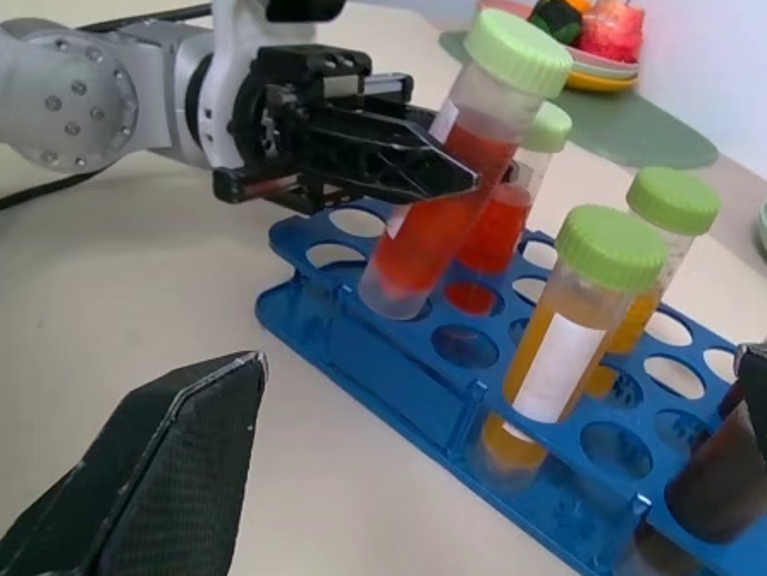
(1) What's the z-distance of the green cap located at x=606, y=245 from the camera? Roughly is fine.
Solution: 20 cm
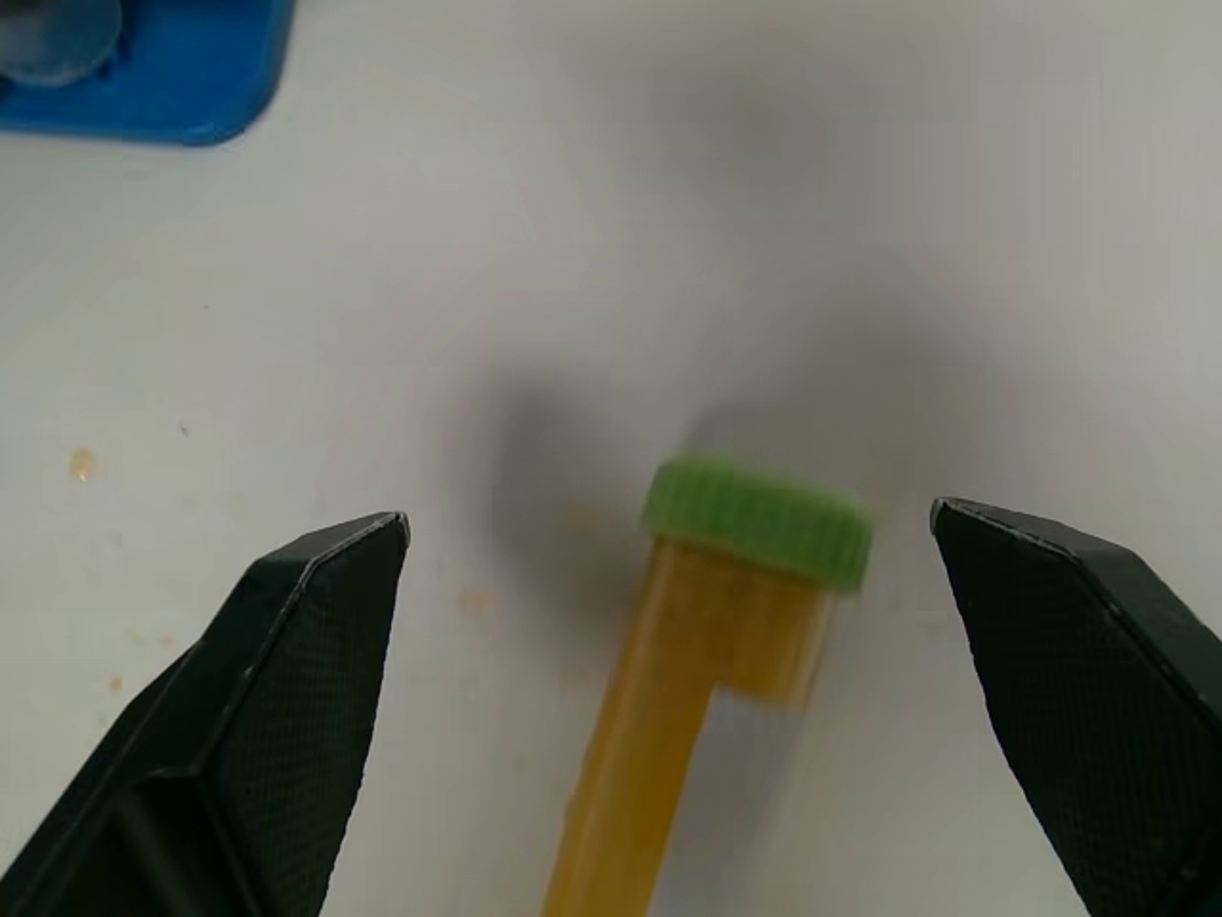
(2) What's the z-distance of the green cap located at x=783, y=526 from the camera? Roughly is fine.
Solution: 11 cm
